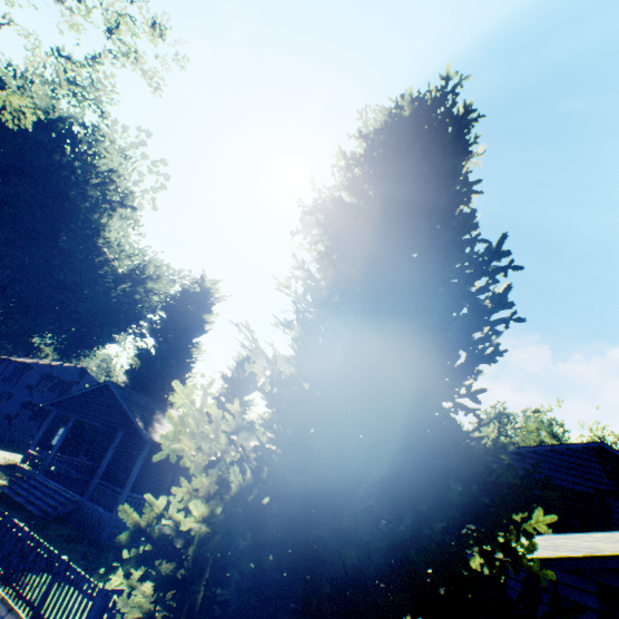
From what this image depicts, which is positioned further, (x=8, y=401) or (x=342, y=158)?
(x=8, y=401)

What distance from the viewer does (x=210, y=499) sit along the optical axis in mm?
6002

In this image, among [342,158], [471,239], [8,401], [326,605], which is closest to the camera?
[326,605]

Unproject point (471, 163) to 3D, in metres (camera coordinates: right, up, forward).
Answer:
(5.31, 4.78, 11.51)

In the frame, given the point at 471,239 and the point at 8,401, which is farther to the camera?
the point at 8,401

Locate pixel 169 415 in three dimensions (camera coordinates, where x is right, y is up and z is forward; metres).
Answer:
(-2.76, -2.11, 7.13)

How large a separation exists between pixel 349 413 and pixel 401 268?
3108mm

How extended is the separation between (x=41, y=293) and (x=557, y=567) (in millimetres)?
38055

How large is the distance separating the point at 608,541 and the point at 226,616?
9.32 metres

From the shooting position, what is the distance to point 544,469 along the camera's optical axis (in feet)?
53.2

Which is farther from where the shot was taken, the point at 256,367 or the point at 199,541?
the point at 256,367

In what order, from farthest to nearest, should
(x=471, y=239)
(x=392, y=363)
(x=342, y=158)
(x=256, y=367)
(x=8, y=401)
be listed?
1. (x=8, y=401)
2. (x=342, y=158)
3. (x=256, y=367)
4. (x=471, y=239)
5. (x=392, y=363)

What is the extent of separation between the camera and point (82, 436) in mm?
28211

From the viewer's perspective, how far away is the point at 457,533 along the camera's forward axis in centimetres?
649

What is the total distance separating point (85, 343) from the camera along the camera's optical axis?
1359 inches

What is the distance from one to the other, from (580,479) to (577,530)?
8.43 ft

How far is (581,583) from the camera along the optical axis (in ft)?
23.0

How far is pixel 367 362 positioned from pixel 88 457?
28629 millimetres

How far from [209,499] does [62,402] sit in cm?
2211

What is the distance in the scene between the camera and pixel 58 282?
3229cm

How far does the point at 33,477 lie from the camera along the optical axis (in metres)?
20.3

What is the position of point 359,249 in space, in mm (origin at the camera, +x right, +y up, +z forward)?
(992, 1179, 6992)

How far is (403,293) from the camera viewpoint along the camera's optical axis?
6.35 metres
